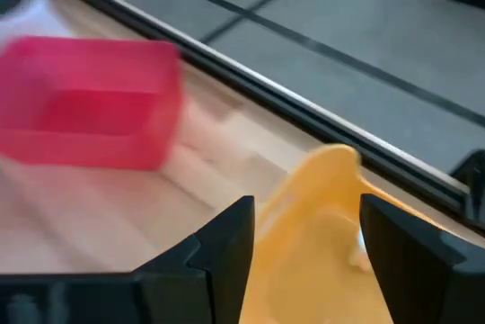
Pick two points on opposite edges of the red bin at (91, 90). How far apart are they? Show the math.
Physical size ~ 13.4 cm
Edge pixels: (87, 165), (92, 40)
Apparent size = sqrt((92 - 87)**2 + (165 - 40)**2) = 125 px
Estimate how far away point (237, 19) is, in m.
1.849
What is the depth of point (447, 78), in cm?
155.2
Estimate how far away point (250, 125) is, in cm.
33.1
